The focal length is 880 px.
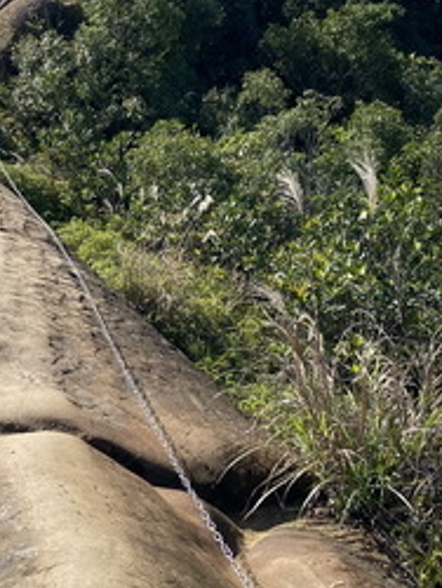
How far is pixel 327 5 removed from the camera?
81.3ft

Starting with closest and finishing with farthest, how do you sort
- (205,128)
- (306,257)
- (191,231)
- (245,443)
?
(245,443) < (306,257) < (191,231) < (205,128)

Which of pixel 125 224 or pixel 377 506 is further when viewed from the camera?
pixel 125 224

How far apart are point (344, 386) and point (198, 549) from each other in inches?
54.9

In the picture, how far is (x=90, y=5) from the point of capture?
18.2 metres

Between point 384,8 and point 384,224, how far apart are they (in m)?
16.5

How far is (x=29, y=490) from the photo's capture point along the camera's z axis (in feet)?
13.1

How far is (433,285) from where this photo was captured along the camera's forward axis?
6.77 m

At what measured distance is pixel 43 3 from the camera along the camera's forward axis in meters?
19.6

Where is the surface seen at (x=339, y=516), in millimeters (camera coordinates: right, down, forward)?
(619, 1169, 4807)

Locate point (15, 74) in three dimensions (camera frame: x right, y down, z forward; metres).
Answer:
(-4.52, -4.85, 18.69)

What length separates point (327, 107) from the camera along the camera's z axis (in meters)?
17.8

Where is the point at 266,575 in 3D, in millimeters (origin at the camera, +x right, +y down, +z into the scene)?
(218, 1389, 4492)

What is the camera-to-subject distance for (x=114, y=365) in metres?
6.07

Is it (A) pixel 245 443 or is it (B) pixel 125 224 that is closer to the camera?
(A) pixel 245 443

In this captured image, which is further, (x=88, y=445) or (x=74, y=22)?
(x=74, y=22)

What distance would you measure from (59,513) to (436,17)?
34.3m

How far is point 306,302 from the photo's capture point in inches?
256

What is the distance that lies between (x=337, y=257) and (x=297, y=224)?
3498mm

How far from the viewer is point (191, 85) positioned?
18298 millimetres

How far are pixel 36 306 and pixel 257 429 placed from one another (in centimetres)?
190

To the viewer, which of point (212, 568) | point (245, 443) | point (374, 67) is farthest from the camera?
point (374, 67)

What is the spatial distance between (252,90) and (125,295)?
10347mm
